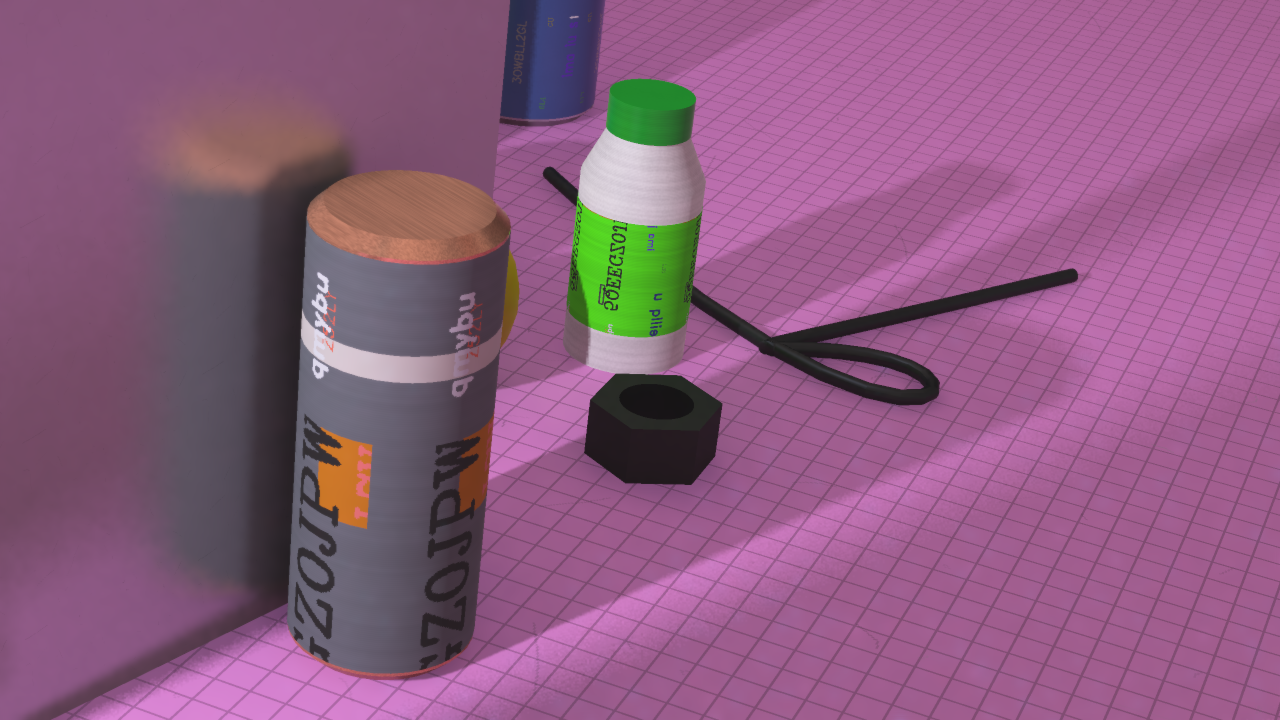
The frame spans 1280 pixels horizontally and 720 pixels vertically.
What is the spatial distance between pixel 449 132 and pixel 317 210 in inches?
2.64

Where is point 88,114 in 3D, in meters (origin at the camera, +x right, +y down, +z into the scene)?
(-0.130, -0.058, 0.550)

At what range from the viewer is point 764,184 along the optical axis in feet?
3.30

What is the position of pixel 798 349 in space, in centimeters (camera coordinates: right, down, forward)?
(5.8, -0.4, 85.5)

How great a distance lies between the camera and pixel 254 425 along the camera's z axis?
0.64 metres

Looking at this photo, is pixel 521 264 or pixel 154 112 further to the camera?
pixel 521 264

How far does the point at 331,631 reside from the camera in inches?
25.21

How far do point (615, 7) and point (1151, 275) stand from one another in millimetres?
354

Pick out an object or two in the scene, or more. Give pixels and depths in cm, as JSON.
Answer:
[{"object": "nut", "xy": [653, 429], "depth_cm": 75.4}, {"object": "bottle", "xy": [636, 233], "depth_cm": 80.6}]

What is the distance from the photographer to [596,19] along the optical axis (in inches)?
40.48

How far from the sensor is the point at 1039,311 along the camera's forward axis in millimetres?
918

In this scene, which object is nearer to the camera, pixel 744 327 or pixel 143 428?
pixel 143 428

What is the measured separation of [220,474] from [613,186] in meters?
0.22

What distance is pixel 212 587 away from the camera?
0.65 meters

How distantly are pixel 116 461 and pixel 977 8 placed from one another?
2.506 feet

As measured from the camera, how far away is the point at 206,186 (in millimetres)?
590

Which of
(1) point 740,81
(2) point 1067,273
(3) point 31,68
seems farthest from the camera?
(1) point 740,81

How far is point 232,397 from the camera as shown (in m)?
0.63
